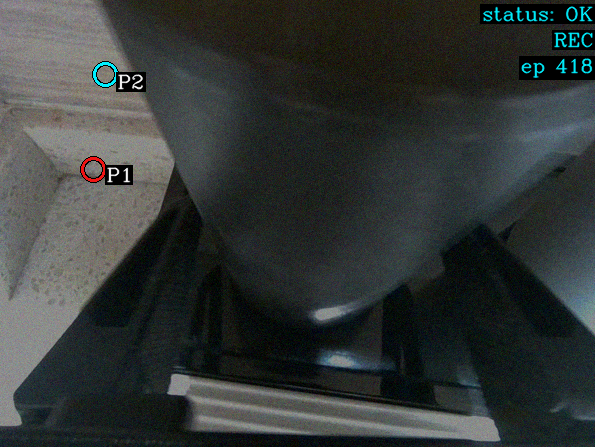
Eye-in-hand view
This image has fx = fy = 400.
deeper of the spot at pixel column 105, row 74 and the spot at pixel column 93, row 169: The spot at pixel column 93, row 169.
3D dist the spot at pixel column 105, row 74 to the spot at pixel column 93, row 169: 2.6 inches.
